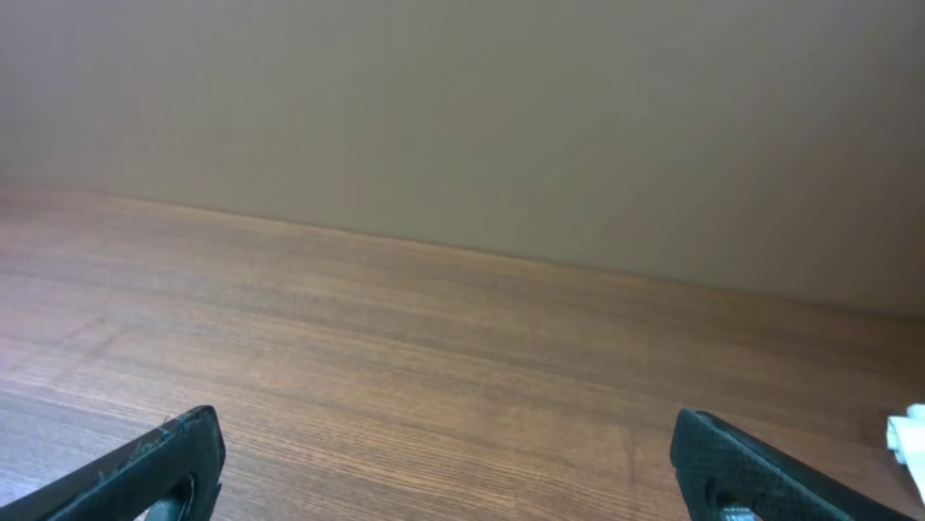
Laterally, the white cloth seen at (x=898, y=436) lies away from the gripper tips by 33.5 centimeters right.
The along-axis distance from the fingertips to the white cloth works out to 19.9 centimeters.
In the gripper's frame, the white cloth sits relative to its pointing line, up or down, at 20.0 centimeters down.
